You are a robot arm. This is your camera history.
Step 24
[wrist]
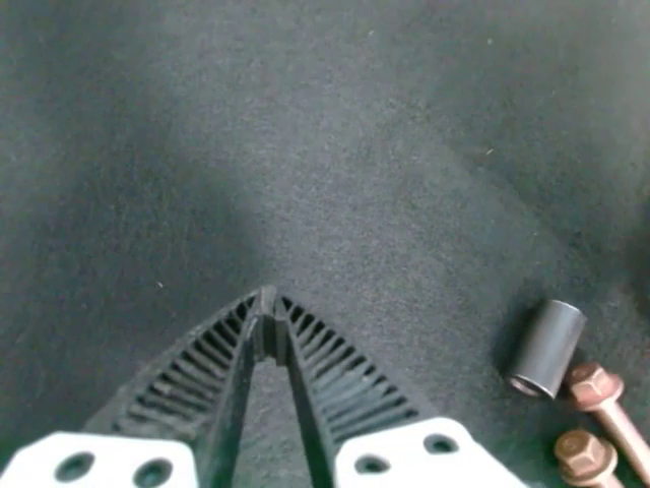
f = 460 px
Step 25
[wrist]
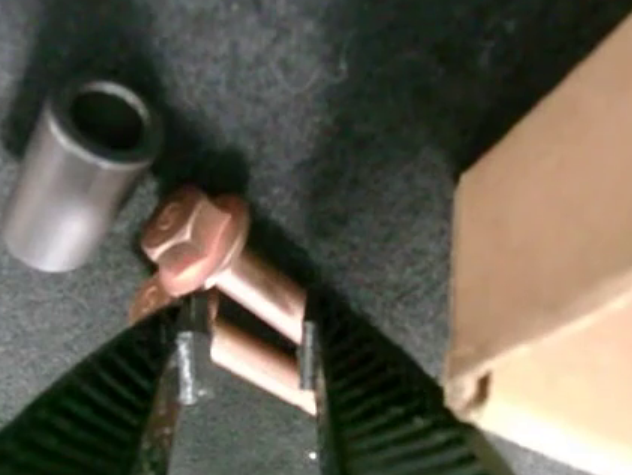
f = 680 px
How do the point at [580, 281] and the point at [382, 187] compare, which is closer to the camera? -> Should be the point at [580, 281].
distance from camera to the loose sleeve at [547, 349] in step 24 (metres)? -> Looks like 0.164 m.
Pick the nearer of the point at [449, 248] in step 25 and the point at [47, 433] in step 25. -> The point at [47, 433] in step 25, I think.
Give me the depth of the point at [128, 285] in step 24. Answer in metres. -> The point at [128, 285] in step 24 sits about 0.156 m away.
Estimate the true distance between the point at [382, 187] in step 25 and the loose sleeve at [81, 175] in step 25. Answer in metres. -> Approximately 0.051 m.
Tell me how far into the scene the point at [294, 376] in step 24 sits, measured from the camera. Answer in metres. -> Depth: 0.108 m.
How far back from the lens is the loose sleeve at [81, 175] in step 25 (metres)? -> Somewhere near 0.110 m.
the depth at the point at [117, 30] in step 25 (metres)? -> Maybe 0.103 m.
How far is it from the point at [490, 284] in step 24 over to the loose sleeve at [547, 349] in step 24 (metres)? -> Around 0.030 m, point to point.
